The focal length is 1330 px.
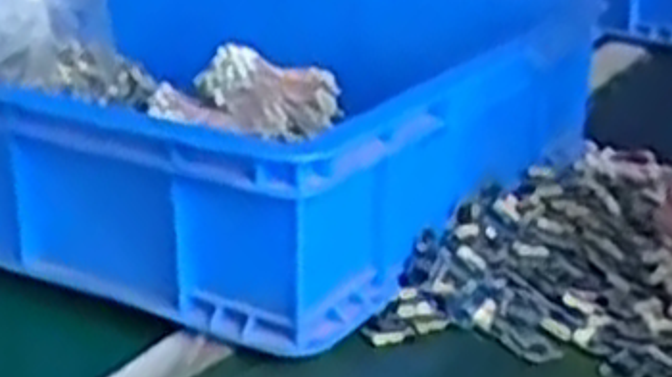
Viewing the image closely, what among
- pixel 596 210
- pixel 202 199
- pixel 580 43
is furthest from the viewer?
pixel 580 43

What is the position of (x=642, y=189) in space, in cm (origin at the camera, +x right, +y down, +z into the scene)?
(21.4, 0.0, 94.4)

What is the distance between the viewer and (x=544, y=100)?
92.2 centimetres

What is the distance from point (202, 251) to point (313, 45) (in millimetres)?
451

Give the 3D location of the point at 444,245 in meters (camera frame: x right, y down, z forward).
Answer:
(0.065, 0.034, 0.810)

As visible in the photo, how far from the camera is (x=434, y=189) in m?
0.816

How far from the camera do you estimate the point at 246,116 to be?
1009 mm

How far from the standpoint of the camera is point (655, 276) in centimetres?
82.8

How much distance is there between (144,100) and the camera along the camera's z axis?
1.005 meters

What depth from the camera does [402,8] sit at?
1071 millimetres

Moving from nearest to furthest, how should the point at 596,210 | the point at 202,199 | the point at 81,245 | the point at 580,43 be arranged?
the point at 202,199
the point at 81,245
the point at 596,210
the point at 580,43

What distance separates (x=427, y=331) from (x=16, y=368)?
0.323 meters

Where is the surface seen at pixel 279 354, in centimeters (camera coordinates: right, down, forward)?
(-3.0, 8.7, 70.0)

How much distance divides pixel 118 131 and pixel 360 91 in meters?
0.462

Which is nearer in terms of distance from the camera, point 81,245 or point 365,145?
point 365,145

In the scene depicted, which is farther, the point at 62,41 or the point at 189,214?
the point at 62,41

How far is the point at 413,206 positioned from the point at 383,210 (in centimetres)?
4.2

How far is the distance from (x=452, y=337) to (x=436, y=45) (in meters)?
0.375

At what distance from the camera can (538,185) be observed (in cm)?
91.5

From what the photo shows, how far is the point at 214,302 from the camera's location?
718mm

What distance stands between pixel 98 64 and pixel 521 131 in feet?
1.045

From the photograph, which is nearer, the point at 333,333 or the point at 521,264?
the point at 333,333

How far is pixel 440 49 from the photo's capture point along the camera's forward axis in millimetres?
1071
